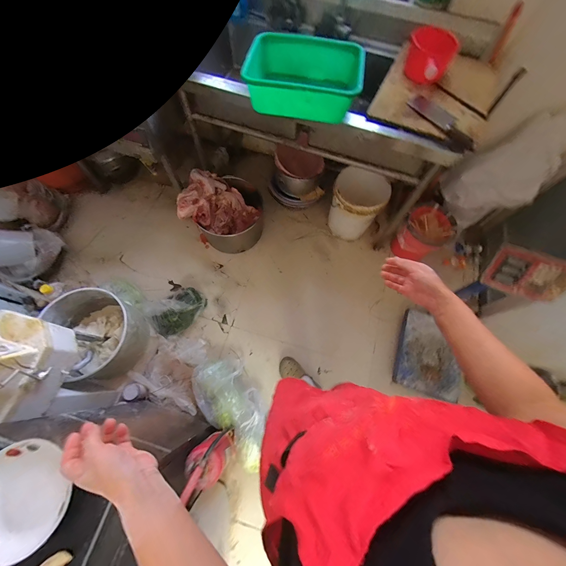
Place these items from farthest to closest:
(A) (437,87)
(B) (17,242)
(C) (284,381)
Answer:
(B) (17,242) > (A) (437,87) > (C) (284,381)

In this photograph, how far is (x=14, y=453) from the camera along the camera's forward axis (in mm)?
467

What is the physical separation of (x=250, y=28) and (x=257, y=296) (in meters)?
1.277

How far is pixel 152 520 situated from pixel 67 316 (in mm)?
1118

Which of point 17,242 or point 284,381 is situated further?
point 17,242

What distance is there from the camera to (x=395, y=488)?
0.186 m

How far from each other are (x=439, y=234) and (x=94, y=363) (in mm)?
1776

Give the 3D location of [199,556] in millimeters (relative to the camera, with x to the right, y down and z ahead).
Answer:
(-98, 322, 293)

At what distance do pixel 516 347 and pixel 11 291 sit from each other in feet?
8.078

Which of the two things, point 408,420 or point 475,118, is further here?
point 475,118

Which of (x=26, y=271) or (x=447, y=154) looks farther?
(x=26, y=271)

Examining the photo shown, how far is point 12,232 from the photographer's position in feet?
4.194

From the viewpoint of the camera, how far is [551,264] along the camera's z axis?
77.8 centimetres

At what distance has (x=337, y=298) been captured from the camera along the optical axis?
1.453 meters

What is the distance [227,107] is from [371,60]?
0.628 m

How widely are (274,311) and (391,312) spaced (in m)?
0.649

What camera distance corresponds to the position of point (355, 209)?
4.253 feet

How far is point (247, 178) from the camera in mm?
1995

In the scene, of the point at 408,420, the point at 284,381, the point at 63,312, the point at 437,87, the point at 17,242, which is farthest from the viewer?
the point at 17,242

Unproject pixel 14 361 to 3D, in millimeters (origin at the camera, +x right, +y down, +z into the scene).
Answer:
(-697, 204, 646)

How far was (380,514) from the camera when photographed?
174 millimetres

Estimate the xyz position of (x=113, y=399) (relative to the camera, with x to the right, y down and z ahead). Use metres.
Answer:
(-0.743, 0.508, 1.089)

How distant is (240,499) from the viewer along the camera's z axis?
1099 millimetres
